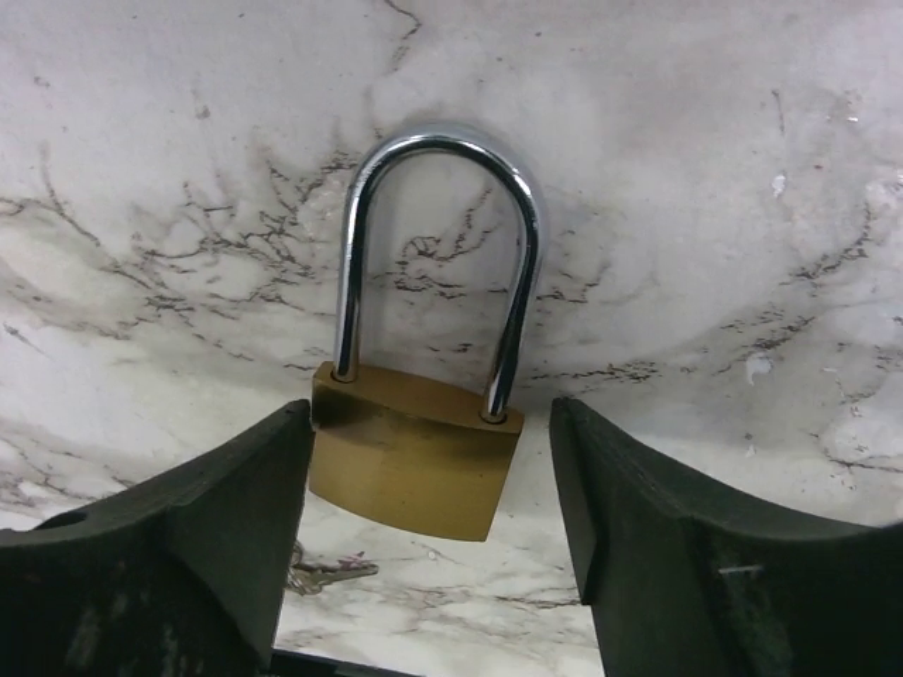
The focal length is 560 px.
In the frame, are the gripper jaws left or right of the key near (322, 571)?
Right.
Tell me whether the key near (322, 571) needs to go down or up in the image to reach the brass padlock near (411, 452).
Up.
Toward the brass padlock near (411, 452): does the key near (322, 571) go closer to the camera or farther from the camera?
Closer.
